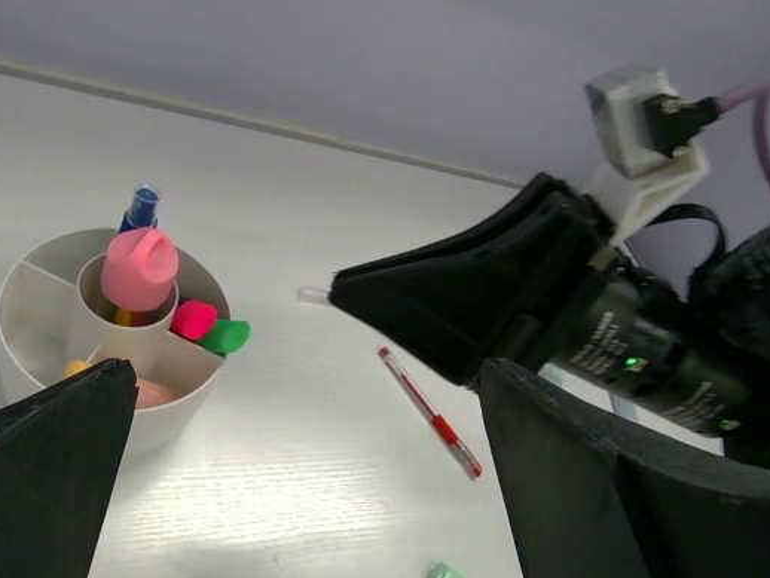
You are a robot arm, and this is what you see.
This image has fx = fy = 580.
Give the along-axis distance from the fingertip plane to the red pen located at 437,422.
18 cm
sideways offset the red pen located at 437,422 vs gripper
Right 11 cm
